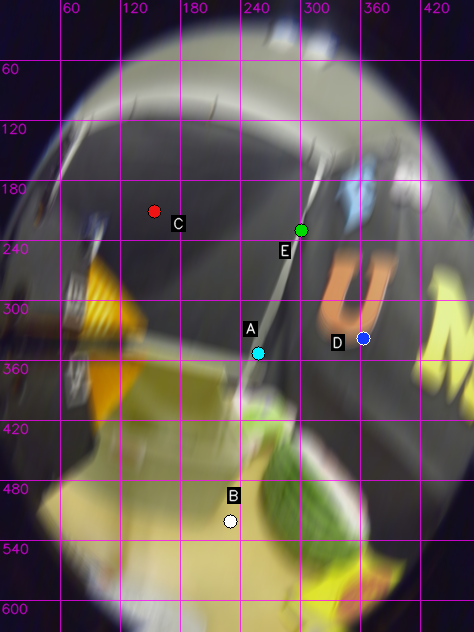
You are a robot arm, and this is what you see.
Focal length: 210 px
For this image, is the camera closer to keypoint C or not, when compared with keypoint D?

No.

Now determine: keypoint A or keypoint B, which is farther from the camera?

It would be keypoint A.

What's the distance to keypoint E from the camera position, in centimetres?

The depth is 105.1 cm.

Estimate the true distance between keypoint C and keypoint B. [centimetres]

104.7 cm

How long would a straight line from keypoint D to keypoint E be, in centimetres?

Around 75.7 cm, point to point.

